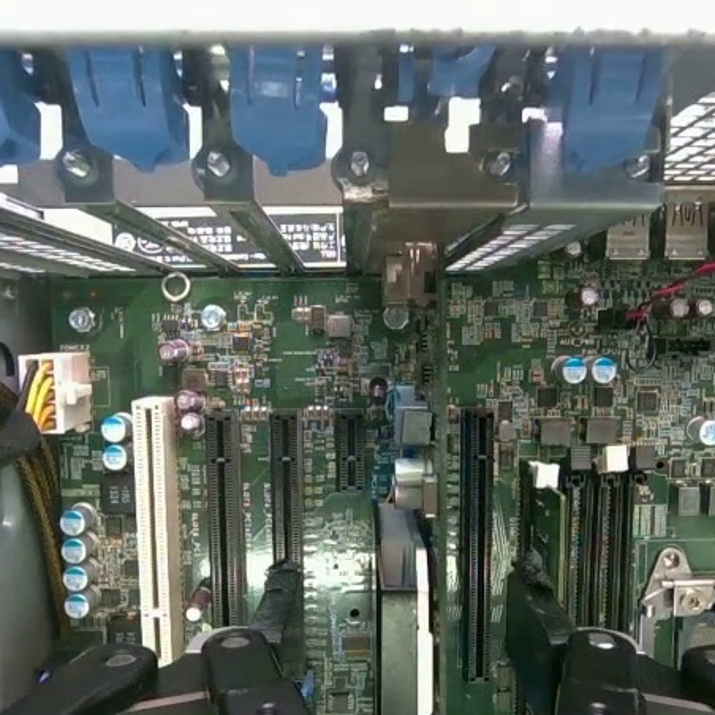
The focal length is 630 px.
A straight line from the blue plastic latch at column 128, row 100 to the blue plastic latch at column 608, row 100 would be 0.059 metres long.
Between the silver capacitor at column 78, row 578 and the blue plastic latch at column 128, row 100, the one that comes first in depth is the blue plastic latch.
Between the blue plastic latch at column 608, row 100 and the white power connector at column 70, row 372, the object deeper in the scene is the white power connector.
